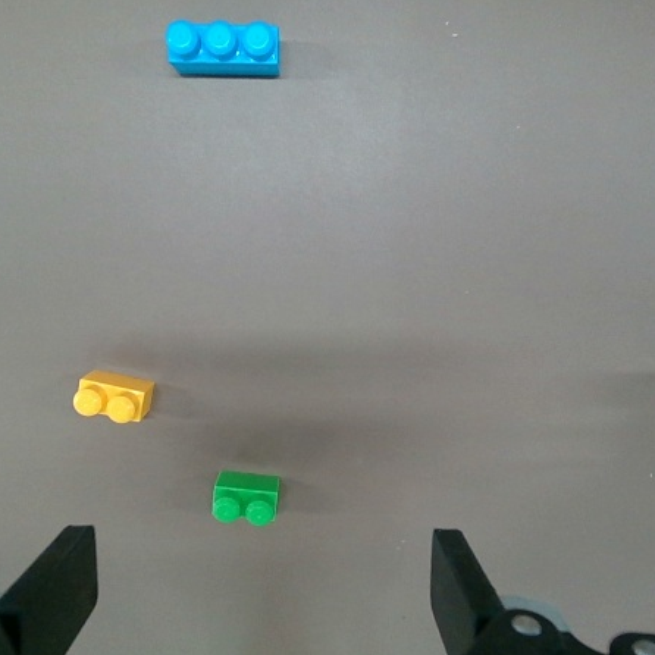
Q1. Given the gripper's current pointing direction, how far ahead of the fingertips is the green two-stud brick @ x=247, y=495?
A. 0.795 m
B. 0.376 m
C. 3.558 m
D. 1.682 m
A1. B

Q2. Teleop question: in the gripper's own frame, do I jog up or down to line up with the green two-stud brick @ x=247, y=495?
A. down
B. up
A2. A

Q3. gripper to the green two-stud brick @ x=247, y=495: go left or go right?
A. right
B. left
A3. B

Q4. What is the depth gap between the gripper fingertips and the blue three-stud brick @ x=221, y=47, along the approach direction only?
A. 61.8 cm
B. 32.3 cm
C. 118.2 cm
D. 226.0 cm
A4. B

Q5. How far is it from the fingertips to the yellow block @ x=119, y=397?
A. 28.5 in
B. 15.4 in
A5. B

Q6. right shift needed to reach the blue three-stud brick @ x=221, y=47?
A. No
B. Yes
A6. A

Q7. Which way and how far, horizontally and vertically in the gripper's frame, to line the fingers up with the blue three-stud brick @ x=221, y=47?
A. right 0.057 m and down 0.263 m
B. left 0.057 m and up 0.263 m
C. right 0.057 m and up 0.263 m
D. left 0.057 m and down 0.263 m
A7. B

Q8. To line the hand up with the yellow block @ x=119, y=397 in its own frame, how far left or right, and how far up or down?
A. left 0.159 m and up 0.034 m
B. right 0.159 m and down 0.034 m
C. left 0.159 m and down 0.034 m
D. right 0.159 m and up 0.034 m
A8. C

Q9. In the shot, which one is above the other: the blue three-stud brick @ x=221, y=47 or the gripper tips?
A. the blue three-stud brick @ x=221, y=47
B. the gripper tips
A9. A

